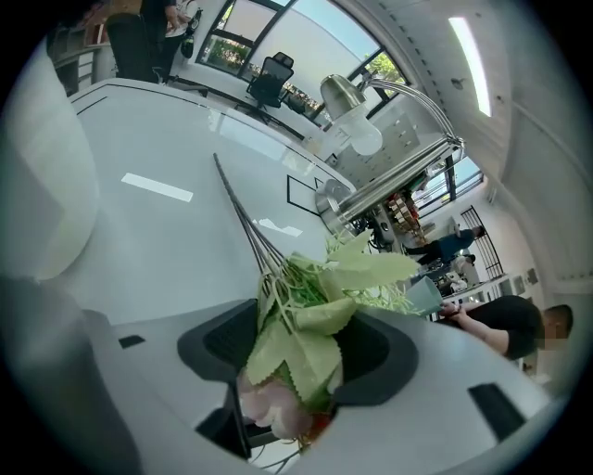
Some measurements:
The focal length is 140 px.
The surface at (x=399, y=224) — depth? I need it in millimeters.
2997 mm, roughly.

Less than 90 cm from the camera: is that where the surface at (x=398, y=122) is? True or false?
False.

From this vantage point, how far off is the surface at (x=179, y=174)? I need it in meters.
Roughly 0.12 m.

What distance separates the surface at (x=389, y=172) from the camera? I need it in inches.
I'd say 8 in.

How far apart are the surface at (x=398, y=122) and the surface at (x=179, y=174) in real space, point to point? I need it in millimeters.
My estimate is 3233 mm.

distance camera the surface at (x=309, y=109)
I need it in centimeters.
Estimated at 223 cm.

